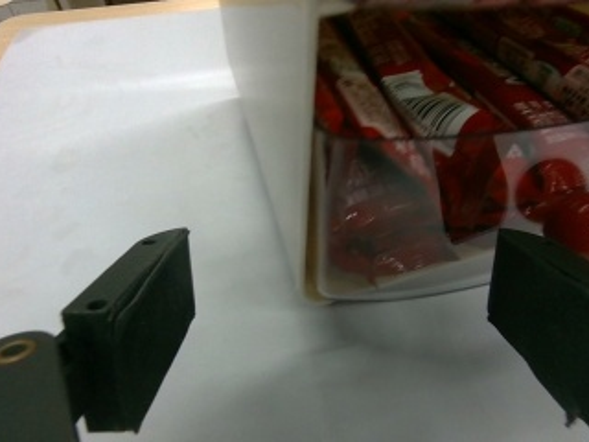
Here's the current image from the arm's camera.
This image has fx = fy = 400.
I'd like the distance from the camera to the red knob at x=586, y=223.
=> 3.4in
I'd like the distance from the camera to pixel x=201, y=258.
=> 6.2in
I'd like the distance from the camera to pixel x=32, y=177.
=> 7.5in
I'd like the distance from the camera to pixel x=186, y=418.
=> 4.7in
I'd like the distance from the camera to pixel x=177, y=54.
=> 10.6in
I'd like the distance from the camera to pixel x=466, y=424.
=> 4.5in
